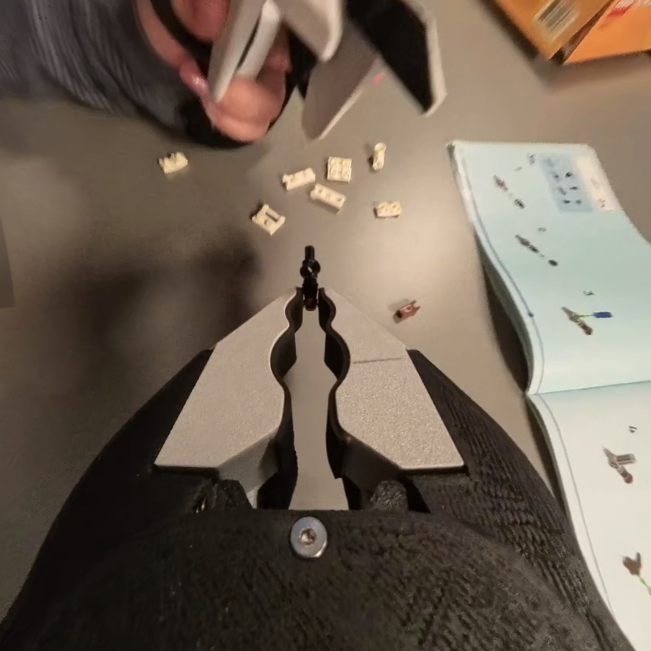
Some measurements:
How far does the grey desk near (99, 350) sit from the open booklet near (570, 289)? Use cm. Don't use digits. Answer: Twenty-seven centimetres
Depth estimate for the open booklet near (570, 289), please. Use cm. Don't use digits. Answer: Twenty centimetres
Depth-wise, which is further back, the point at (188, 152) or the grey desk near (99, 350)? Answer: The point at (188, 152)
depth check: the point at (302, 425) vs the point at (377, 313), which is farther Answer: The point at (377, 313)
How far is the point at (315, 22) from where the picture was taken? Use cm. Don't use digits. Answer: Seven centimetres
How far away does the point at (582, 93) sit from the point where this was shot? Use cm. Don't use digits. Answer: Twenty-nine centimetres
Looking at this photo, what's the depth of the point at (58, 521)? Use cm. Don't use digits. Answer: Five centimetres
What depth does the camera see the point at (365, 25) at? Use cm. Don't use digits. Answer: Eleven centimetres
